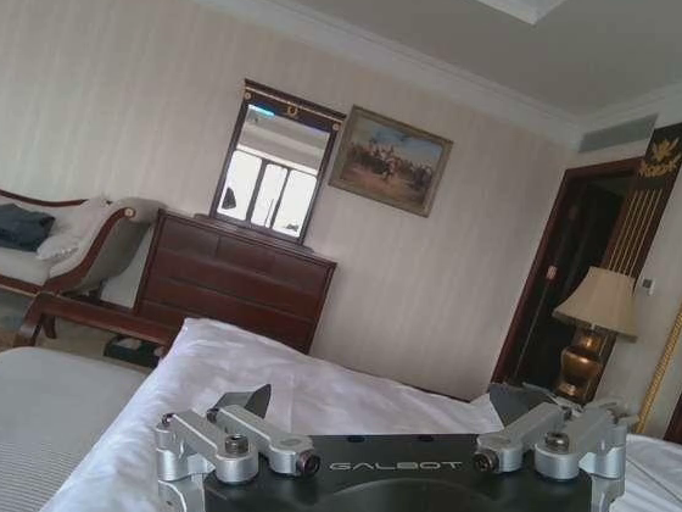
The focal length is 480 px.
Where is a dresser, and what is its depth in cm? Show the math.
Location: (238, 277)
Endpoints: (146, 262), (321, 309)
Span in pixels = √((321 - 146)² + (309 - 262)²) = 181 px
Physical span ≈ 113.5 cm
Depth = focal length · physical span / span in pixels = 480 · 113.5 / 181 = 301.0 cm
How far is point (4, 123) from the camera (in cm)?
315.1
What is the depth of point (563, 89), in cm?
332.5
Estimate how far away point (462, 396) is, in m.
3.914
